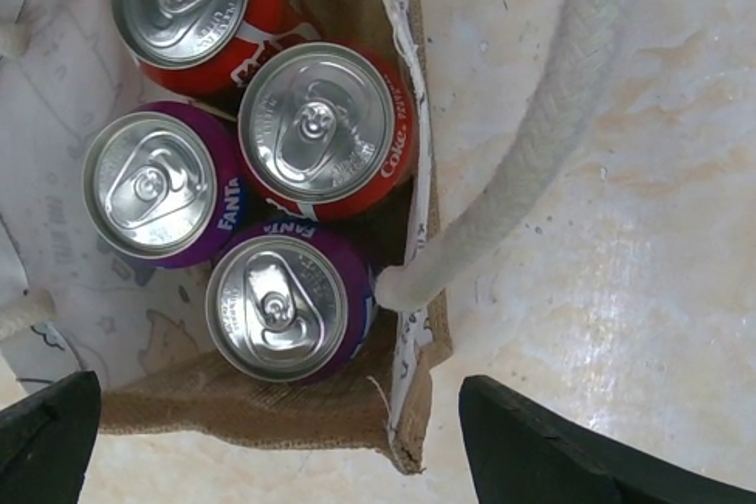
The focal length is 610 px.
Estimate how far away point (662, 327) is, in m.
0.29
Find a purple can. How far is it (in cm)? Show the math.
Position in the image: (163, 174)
Opposite edges: (164, 103), (164, 265)
Apparent size = 265 - 103 = 162 px
True size ≈ 6.0 cm
Depth = focal length · true size / apparent size = 610 · 6.0 / 162 = 22.6 cm
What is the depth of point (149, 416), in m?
0.20
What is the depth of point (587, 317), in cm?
30.3
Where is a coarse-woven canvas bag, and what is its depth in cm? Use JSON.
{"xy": [11, 127], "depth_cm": 24.5}
